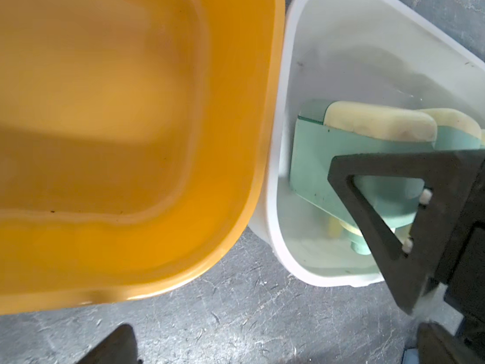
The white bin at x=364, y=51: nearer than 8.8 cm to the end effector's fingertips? no
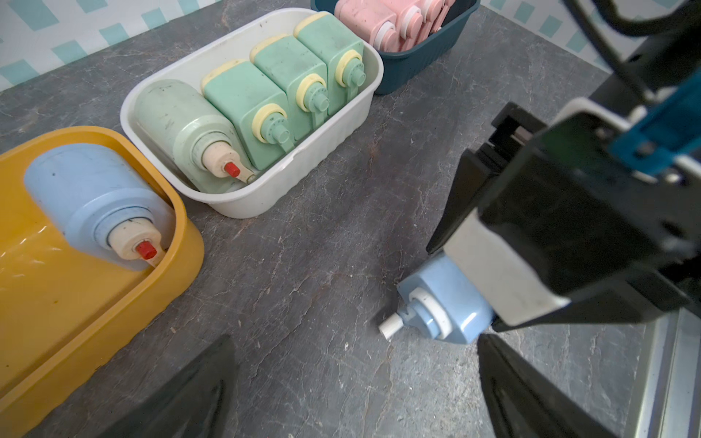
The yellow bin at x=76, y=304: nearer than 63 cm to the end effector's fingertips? yes
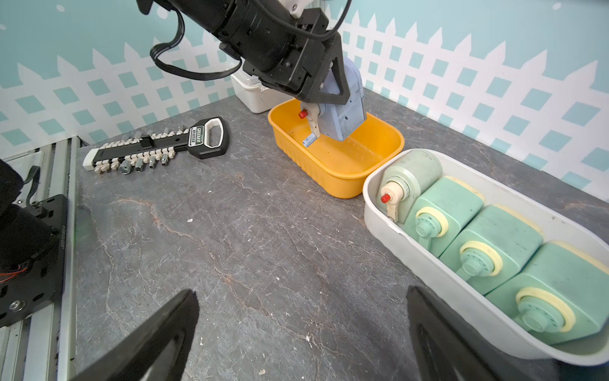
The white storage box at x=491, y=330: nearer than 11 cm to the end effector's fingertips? no
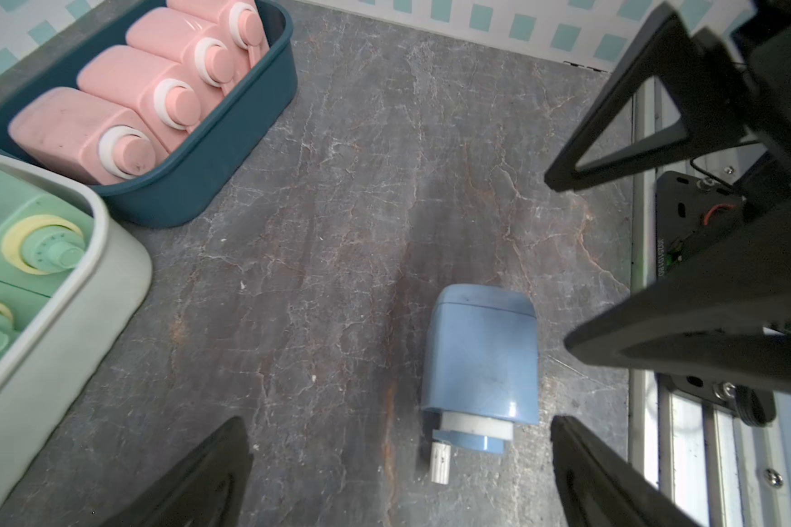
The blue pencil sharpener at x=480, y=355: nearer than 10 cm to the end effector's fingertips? yes
